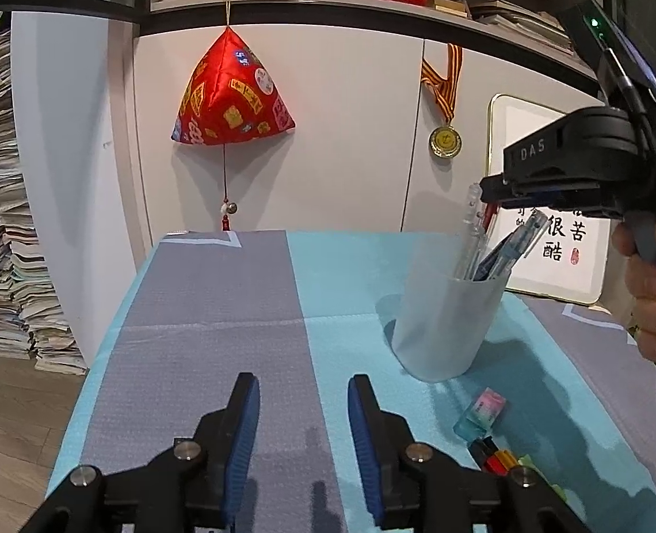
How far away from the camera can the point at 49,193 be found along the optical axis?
1.675 ft

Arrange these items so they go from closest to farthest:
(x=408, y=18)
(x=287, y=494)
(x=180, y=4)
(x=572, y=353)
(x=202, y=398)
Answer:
(x=287, y=494), (x=202, y=398), (x=572, y=353), (x=180, y=4), (x=408, y=18)

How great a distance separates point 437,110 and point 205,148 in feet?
1.427

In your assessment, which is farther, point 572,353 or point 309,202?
point 309,202

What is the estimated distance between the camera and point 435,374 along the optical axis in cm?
25.3

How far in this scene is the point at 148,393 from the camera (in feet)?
0.718

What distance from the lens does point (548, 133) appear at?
0.413ft

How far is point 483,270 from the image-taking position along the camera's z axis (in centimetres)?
23.0

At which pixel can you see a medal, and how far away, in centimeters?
(444,141), 62.6 centimeters

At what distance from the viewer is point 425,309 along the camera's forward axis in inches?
9.31

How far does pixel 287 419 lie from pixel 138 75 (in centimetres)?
61.0

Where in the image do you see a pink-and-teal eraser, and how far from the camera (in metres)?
(481, 409), 0.221 metres

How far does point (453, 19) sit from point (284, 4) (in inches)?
12.40

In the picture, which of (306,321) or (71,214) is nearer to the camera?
(306,321)

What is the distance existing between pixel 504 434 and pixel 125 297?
14.22 inches

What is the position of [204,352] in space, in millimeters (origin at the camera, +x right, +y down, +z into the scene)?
(-98, 68, 263)

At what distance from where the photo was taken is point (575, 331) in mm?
322

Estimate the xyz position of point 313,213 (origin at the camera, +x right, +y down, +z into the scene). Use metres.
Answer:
(-0.027, -0.104, 0.684)

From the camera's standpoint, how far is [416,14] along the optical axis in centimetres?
51.9

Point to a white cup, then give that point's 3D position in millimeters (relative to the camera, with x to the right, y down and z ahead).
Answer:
(444, 322), at (80, 37, 229)

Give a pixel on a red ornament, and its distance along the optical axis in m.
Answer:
[228,98], 0.416 m
